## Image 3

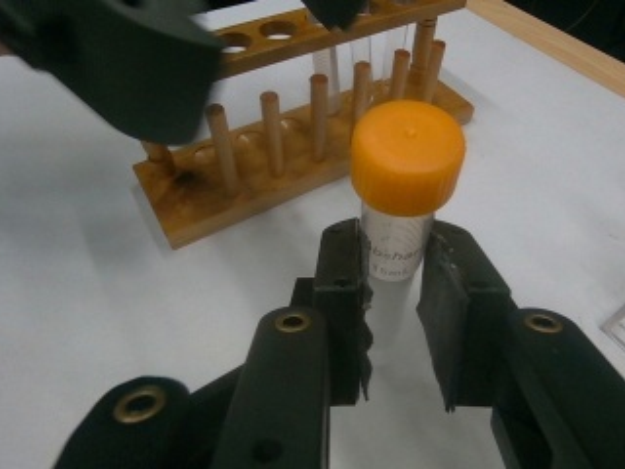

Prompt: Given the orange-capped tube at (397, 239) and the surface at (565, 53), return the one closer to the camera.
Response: Looks like the orange-capped tube at (397, 239).

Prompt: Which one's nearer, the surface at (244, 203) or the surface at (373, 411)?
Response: Pretty sure it's the surface at (373, 411).

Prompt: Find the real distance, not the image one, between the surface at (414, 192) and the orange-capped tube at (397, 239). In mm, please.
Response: I get 17 millimetres.

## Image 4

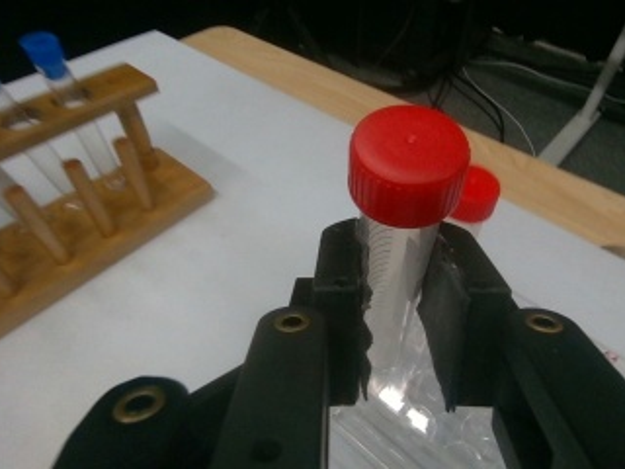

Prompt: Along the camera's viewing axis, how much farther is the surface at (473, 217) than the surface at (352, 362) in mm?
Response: The surface at (473, 217) sits 69 millimetres further back.

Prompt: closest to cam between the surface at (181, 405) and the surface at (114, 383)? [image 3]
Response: Going with the surface at (181, 405).

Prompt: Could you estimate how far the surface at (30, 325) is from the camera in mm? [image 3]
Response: I'd say 228 millimetres.

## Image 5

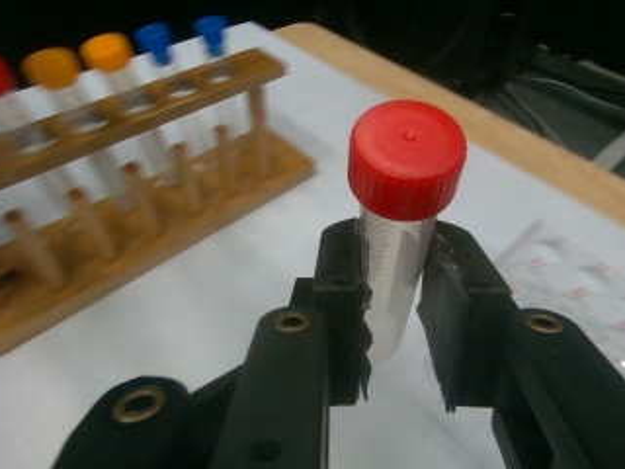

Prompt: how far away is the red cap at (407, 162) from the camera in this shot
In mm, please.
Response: Approximately 57 millimetres.

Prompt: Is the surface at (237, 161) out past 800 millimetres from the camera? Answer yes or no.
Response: no

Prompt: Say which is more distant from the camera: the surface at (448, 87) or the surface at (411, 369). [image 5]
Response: I'd go with the surface at (448, 87).

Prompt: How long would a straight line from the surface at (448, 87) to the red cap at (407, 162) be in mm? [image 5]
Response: They're about 1699 millimetres apart.

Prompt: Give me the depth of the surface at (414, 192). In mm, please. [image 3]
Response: Approximately 62 millimetres.

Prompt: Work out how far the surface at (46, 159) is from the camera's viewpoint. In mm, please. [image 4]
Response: The camera is 269 millimetres from the surface at (46, 159).

